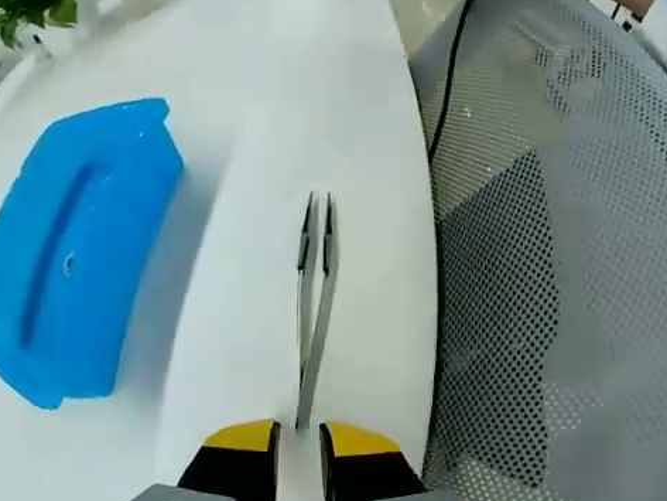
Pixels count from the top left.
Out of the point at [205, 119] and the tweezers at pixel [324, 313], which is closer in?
The tweezers at pixel [324, 313] is closest.

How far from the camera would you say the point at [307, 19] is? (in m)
Approximately 0.273 m.

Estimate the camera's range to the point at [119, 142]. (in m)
Close to 0.154 m.

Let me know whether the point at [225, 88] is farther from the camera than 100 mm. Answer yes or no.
yes

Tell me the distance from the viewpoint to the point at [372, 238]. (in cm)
Depth: 15.9 cm.

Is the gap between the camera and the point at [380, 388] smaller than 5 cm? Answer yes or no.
no

